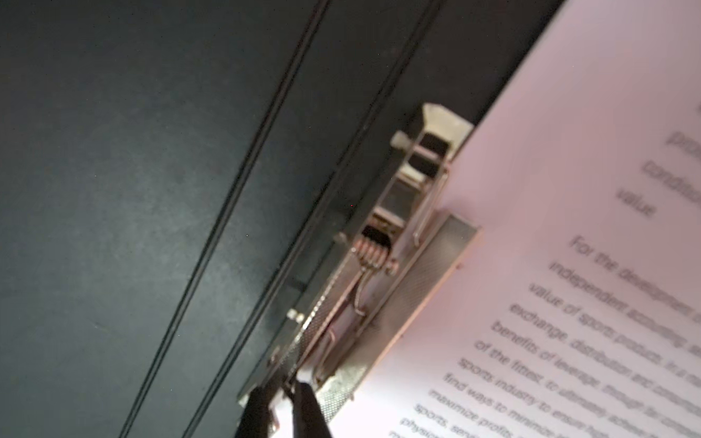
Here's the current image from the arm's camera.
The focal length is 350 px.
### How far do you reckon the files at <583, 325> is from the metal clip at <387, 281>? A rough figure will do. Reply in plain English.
The 3D distance between the files at <583, 325> and the metal clip at <387, 281> comes to 5 cm.

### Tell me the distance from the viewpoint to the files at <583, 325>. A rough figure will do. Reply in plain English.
Along the camera's viewing axis, the files at <583, 325> is 11 cm out.

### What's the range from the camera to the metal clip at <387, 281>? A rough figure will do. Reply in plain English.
In camera coordinates, the metal clip at <387, 281> has a depth of 10 cm.

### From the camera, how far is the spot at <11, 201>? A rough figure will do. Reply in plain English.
Looking through the camera, the spot at <11, 201> is about 8 cm away.

